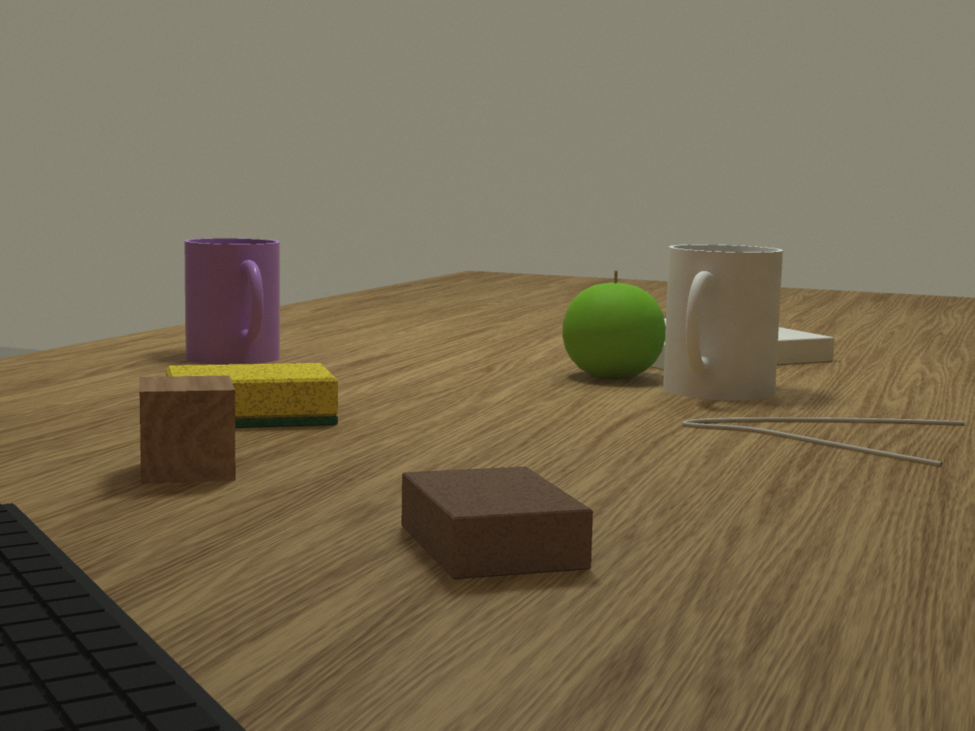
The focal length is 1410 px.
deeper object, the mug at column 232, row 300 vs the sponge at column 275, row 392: the mug
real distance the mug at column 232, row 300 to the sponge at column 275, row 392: 273 millimetres
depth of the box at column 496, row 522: 590 millimetres
